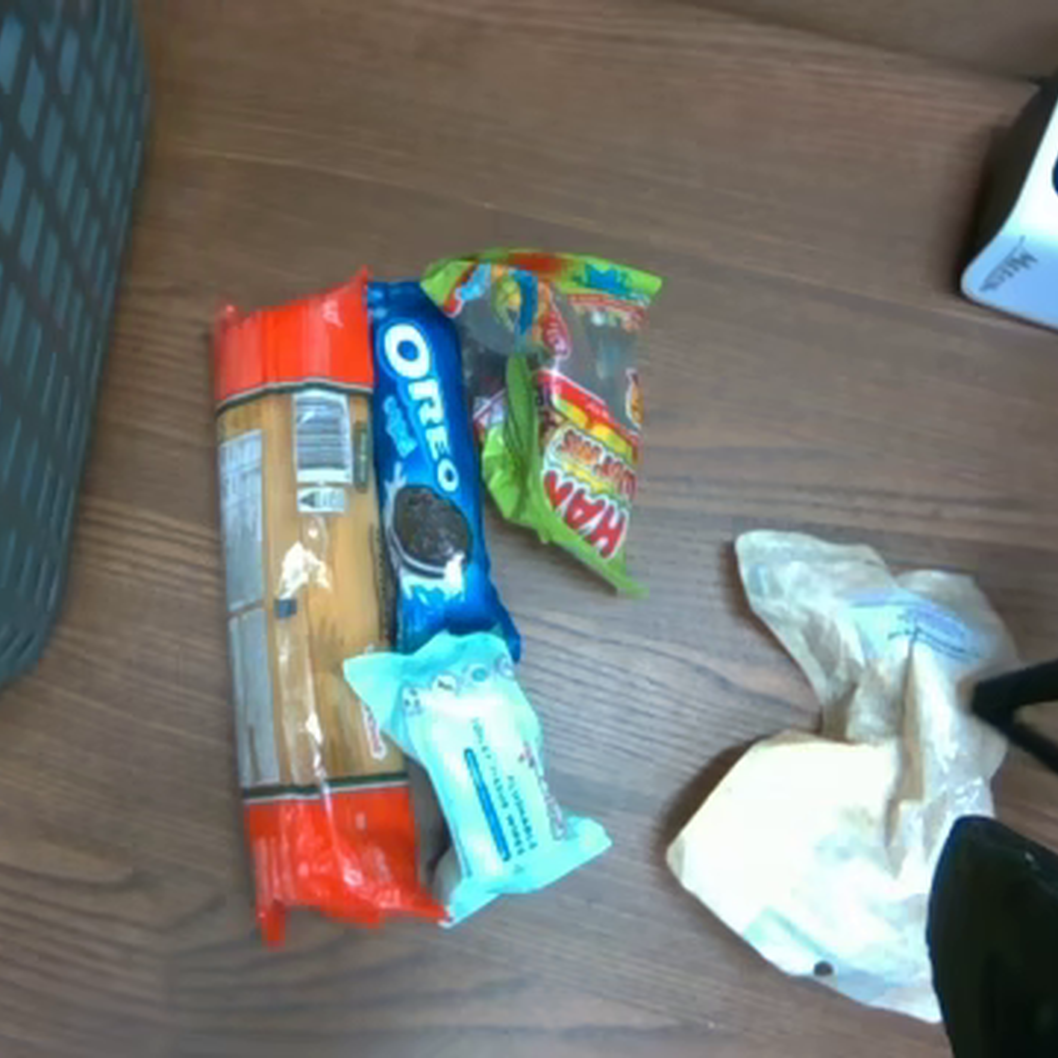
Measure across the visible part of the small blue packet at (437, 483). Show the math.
Physical span ≈ 17.3 cm
Edge pixels: (414, 284), (456, 634)
Span in pixels = √((456 - 414)² + (634 - 284)²) = 353 px
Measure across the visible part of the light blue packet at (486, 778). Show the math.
Physical span ≈ 11.3 cm
Edge pixels: (430, 643), (532, 890)
Span in pixels = √((532 - 430)² + (890 - 643)²) = 267 px
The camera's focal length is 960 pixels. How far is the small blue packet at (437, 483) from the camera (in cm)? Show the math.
Distance from the camera = focal length × physical span / span in pixels = 960 × 17.3 / 353 = 47.0 cm
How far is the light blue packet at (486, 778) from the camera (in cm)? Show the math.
Distance from the camera = focal length × physical span / span in pixels = 960 × 11.3 / 267 = 40.6 cm
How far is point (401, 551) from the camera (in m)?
0.441
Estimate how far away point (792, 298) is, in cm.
51.2
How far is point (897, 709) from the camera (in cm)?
41.8
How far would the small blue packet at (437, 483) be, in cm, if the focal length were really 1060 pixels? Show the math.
Distance from the camera = focal length × physical span / span in pixels = 1060 × 17.3 / 353 = 51.9 cm
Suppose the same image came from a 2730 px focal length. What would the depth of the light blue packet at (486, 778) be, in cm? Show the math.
Distance from the camera = focal length × physical span / span in pixels = 2730 × 11.3 / 267 = 115.5 cm
